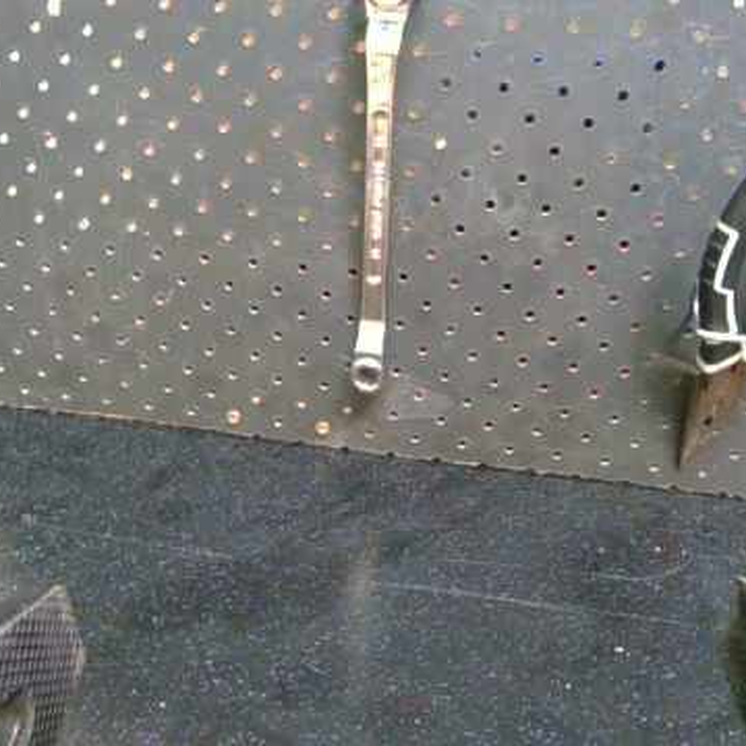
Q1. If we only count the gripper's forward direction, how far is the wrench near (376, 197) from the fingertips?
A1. Around 25.0 centimeters

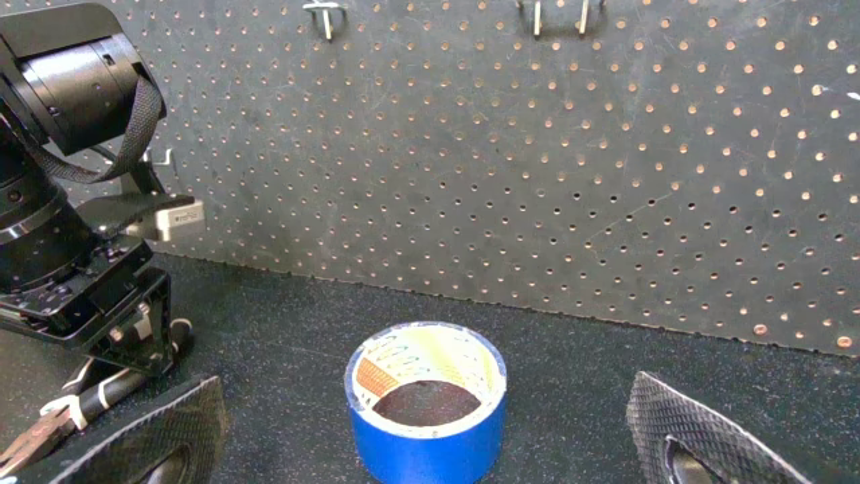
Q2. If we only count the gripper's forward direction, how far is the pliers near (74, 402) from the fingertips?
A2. Around 12.6 centimeters

